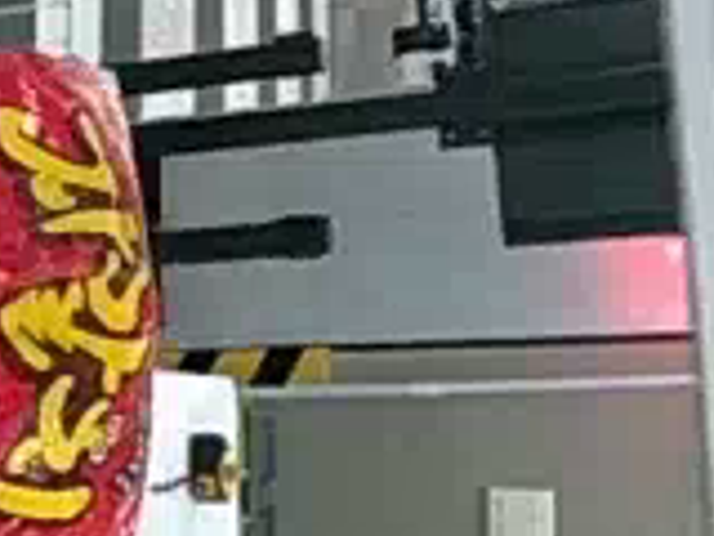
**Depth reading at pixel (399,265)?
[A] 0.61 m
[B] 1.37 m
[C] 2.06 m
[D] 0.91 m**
C

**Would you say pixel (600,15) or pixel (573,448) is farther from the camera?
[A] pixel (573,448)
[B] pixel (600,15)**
A

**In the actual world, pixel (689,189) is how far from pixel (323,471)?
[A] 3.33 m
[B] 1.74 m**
B

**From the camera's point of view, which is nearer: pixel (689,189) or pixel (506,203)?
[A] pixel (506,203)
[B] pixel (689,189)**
B

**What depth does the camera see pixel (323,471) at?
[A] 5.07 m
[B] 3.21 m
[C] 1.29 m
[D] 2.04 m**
D

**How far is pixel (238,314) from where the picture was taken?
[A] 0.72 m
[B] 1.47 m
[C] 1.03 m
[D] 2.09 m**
D

